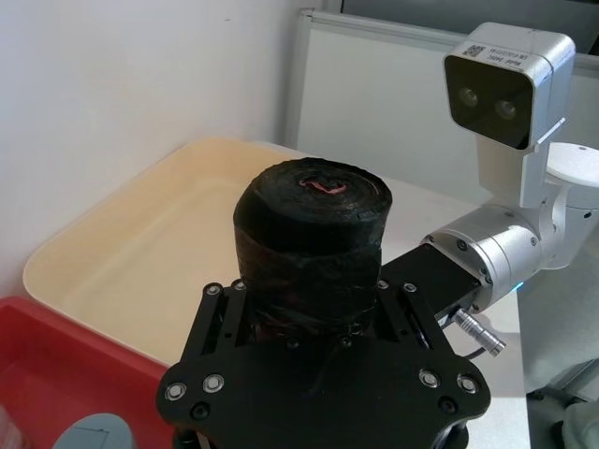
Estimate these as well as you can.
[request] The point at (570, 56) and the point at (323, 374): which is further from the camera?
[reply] The point at (570, 56).
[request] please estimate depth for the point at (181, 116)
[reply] 56.5 cm.
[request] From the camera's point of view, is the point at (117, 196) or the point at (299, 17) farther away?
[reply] The point at (299, 17).
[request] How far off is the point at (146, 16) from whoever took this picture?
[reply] 43.1 cm.
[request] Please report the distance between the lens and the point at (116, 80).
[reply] 42.1 cm.
